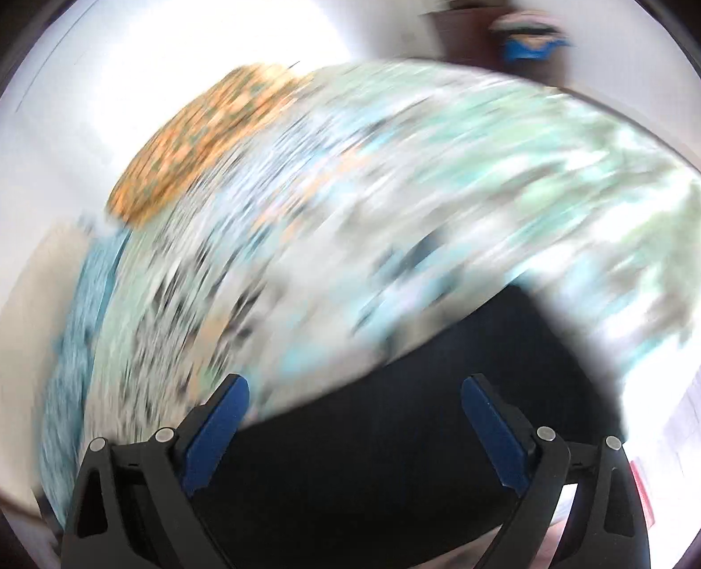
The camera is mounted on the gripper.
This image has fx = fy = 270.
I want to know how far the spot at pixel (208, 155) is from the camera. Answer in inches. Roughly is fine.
35 inches
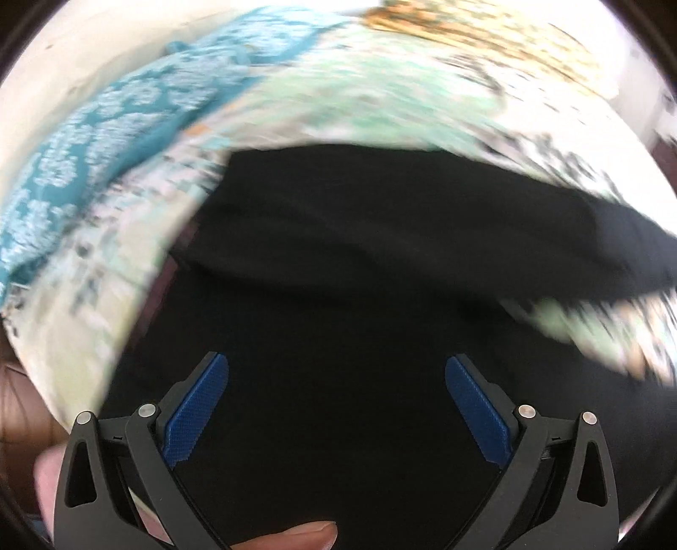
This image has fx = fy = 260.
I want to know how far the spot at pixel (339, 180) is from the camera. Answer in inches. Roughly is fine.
9 inches
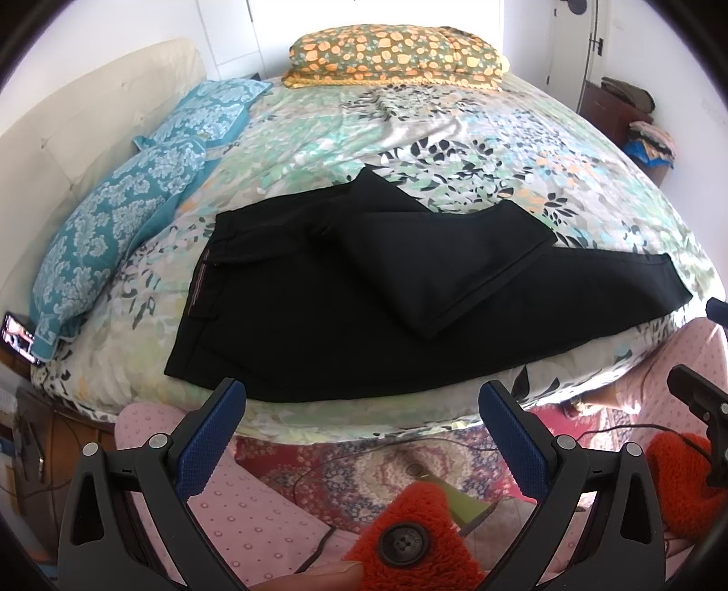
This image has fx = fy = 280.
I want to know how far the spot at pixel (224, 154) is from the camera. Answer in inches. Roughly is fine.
27 inches
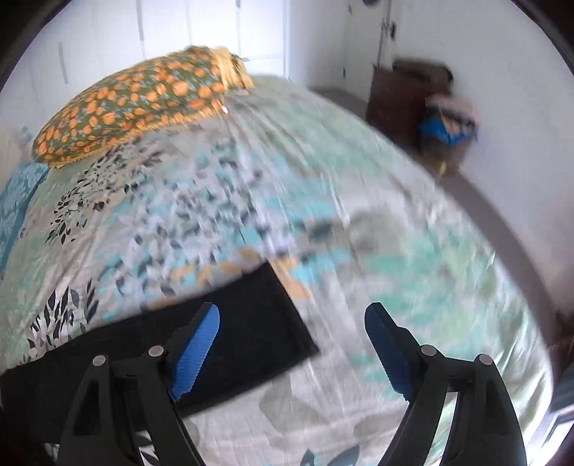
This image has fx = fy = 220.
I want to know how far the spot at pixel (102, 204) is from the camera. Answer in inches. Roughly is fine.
15 inches
